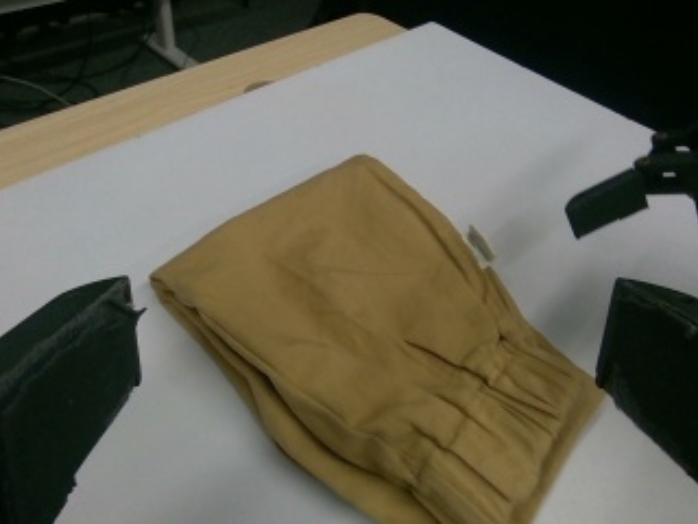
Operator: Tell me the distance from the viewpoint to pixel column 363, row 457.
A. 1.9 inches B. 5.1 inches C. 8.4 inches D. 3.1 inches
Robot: C
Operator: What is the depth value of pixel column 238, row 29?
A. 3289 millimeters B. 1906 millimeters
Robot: B
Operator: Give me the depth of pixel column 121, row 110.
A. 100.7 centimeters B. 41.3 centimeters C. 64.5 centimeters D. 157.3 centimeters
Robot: B
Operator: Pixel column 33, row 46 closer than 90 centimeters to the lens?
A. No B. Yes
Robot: A
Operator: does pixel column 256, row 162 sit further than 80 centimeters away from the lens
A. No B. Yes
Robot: A
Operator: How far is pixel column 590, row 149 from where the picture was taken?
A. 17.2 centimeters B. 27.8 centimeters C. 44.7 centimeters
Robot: C
